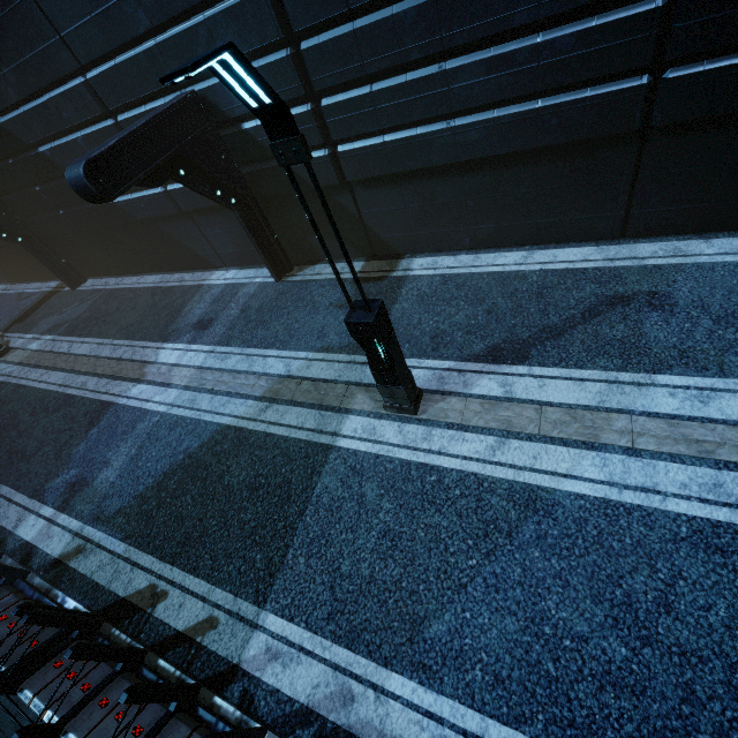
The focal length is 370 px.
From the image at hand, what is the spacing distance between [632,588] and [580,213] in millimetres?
7051

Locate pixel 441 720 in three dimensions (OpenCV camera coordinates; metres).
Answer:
(0.83, 4.03, 4.23)

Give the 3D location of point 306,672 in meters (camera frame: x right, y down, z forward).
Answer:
(-0.84, 4.06, 4.93)

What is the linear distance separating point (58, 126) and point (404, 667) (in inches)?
606

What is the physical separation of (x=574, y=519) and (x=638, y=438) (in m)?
1.58

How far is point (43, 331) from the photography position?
15.2 metres

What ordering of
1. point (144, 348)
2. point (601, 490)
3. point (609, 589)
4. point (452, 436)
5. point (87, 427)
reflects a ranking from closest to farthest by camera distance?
point (609, 589) < point (601, 490) < point (452, 436) < point (87, 427) < point (144, 348)

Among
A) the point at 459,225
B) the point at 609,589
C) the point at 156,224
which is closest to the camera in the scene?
the point at 609,589

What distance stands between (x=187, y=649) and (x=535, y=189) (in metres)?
10.5

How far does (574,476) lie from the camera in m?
5.39

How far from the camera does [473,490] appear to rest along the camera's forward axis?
573 cm

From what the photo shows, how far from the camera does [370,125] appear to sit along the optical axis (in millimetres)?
7719

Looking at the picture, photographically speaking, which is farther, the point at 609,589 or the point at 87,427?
the point at 87,427

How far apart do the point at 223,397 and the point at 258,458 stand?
236cm

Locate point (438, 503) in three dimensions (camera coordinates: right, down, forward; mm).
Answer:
(1091, 2100, 5770)

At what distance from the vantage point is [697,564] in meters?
4.38

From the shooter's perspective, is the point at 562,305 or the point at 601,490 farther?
the point at 562,305

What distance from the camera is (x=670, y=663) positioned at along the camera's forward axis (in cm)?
395

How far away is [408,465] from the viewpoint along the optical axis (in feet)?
20.8

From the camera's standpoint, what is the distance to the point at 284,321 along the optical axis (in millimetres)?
10195

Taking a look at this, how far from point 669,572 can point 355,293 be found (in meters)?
8.14

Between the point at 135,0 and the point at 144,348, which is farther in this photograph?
the point at 144,348

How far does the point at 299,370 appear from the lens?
875 cm
